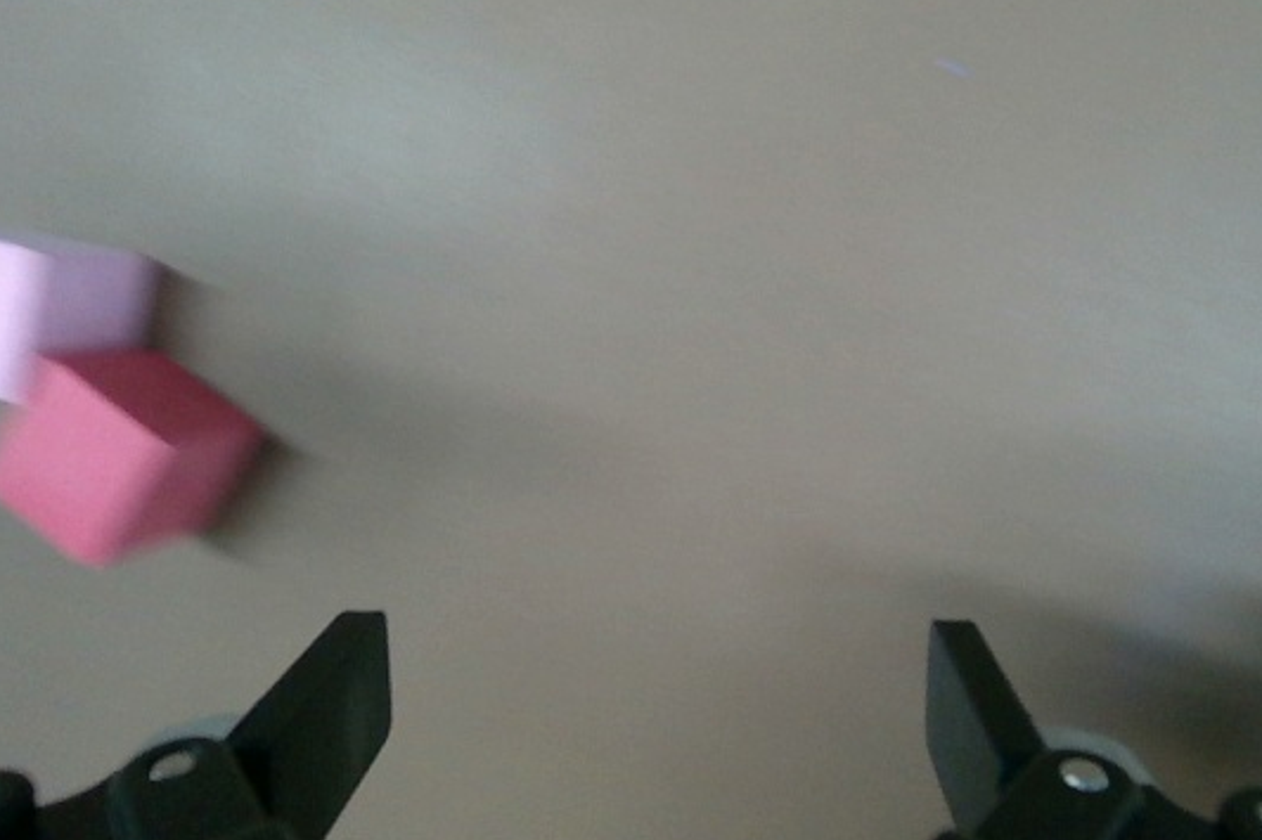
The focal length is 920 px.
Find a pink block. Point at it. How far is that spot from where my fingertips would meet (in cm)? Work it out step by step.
Where the fingertips would meet: at (660, 666), depth ≈ 16.4 cm
Pink block: at (124, 453), depth ≈ 34.8 cm
Forward = object depth − fingertip depth = 34.8 − 16.4 = 18.4 cm
Right of the fingertips ≈ -21.7 cm
Down from the fingertips ≈ -1.1 cm
Straight-line distance = √(forward² + right² + down²) = √(18.4² + (-21.7)² + (-1.1)²) = 28.5 cm
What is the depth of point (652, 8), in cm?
38.8
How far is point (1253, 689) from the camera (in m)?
0.377
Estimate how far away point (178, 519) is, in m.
0.387
